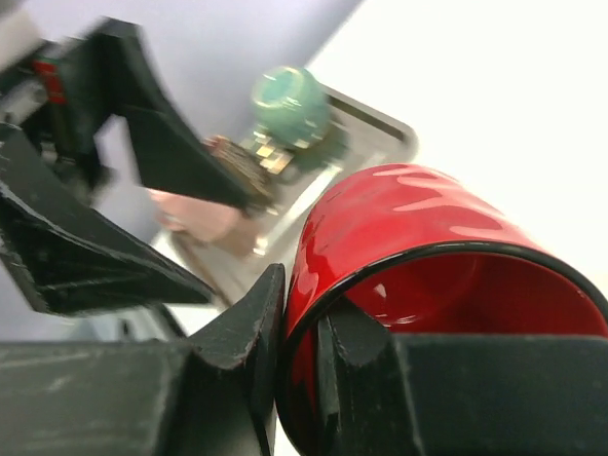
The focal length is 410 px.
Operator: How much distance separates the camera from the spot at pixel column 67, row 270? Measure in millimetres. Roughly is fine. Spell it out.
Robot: One hundred ninety-two millimetres.
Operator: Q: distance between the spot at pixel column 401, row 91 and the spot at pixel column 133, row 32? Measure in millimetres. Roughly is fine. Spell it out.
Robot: Four hundred thirty millimetres.
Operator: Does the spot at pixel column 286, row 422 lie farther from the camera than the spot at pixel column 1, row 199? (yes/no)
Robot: No.
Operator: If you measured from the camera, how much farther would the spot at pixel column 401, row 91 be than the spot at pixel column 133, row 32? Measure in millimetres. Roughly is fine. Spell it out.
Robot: Three hundred fifty-four millimetres.
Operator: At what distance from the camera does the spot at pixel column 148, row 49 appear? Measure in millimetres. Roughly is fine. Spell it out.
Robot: Five hundred fifty-nine millimetres.
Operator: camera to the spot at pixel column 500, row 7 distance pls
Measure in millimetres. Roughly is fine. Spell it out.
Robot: Five hundred fifty-four millimetres.
